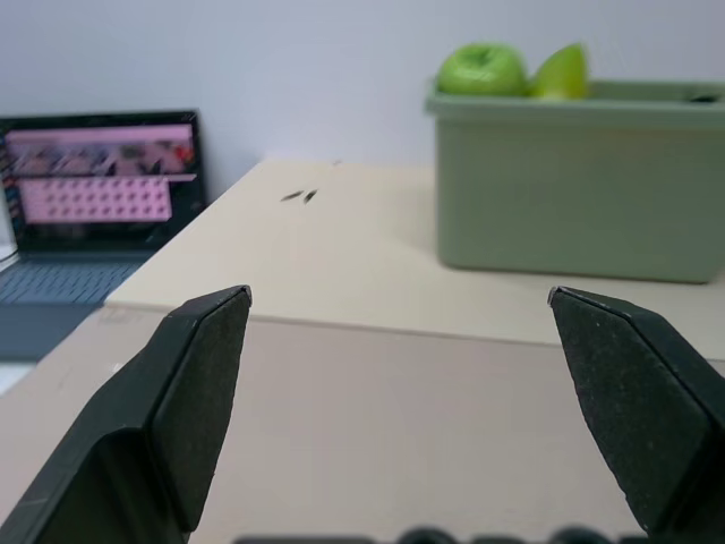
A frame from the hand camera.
* **the spot at pixel (303, 316) depth (from camera):** 36 cm
* **which farther the spot at pixel (649, 360) vs the spot at pixel (443, 315):** The spot at pixel (443, 315)
* **depth to the spot at pixel (43, 476):** 6 cm
* **the spot at pixel (663, 472) camera depth:** 7 cm
